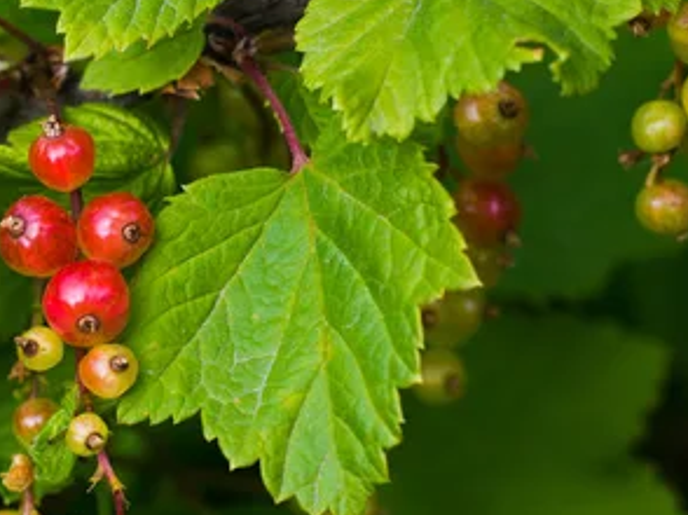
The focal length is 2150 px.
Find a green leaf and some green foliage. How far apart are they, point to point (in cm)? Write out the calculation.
Green leaf: pixel (298, 314), depth ≈ 23.6 cm
Green foliage: pixel (462, 24), depth ≈ 22.6 cm
Gap in the image plane ≈ 3.5 cm
Depth gap = 23.6 - 22.6 = 1.0 cm
Total distance = √(gap in the image plane² + depth gap²) = √(3.5² + 1.0²) = 3.6 cm
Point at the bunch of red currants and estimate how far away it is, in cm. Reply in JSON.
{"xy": [101, 375], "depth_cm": 23.2}
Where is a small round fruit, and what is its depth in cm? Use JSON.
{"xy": [87, 303], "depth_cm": 23.2}
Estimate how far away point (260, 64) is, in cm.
25.3
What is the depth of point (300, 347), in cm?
23.5
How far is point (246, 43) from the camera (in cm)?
25.1
